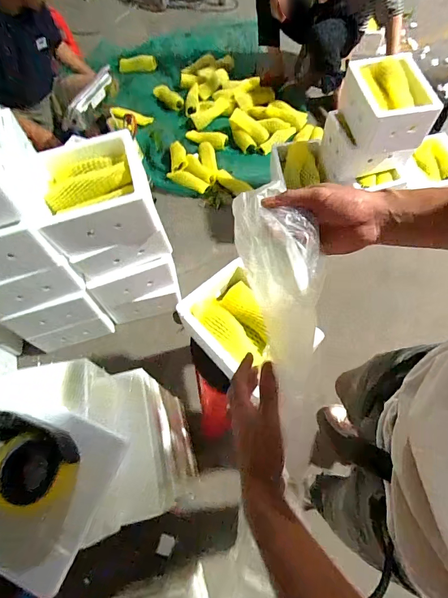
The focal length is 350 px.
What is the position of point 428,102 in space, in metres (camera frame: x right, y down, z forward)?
(0.676, -0.650, 1.160)

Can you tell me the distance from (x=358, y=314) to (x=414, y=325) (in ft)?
0.78

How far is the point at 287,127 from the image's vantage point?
1.96 metres

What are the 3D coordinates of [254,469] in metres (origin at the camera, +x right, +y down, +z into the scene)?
(0.032, 0.174, 0.359)

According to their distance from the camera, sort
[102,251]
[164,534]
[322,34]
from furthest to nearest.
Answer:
[322,34], [164,534], [102,251]

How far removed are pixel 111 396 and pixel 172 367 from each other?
842 mm

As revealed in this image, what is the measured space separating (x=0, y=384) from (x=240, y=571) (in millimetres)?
507

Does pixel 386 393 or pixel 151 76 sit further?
pixel 151 76

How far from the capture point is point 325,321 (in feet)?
5.16

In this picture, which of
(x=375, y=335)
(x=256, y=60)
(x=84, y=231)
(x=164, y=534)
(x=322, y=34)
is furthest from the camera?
(x=256, y=60)

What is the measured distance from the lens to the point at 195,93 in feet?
7.01

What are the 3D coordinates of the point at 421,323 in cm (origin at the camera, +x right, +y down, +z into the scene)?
(85.2, 10.6, 151.1)

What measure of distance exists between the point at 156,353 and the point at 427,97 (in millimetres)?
1368

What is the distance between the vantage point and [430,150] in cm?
165.7

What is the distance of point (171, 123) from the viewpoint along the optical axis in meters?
2.08

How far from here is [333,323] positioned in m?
1.57

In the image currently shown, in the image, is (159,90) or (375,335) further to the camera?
(159,90)

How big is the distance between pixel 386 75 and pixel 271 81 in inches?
56.65

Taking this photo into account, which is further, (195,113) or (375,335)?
(195,113)

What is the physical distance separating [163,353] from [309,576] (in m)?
1.28

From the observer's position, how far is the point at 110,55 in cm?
233.6

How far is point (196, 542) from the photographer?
1224 millimetres

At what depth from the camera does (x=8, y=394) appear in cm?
60.6
